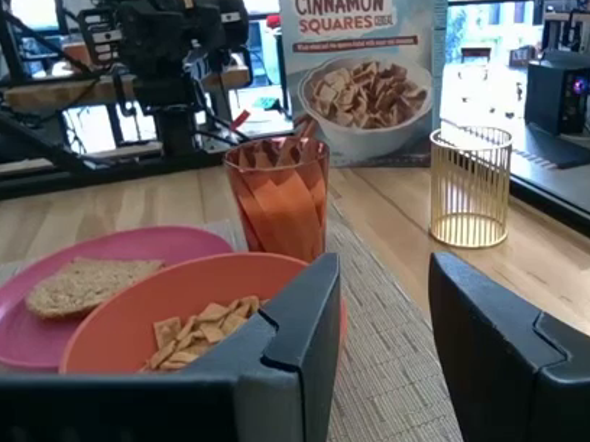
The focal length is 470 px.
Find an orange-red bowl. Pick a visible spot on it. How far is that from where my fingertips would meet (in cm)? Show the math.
Where the fingertips would meet: pixel (397, 281), depth ≈ 10.9 cm
Orange-red bowl: pixel (110, 347), depth ≈ 27.6 cm
Forward = object depth − fingertip depth = 27.6 − 10.9 = 16.7 cm
Right of the fingertips ≈ -15.3 cm
Down from the fingertips ≈ 6.8 cm
Straight-line distance = √(forward² + right² + down²) = √(16.7² + (-15.3)² + 6.8²) = 23.6 cm
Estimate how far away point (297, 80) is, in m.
0.68
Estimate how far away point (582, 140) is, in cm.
318.4
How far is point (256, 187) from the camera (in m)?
0.37
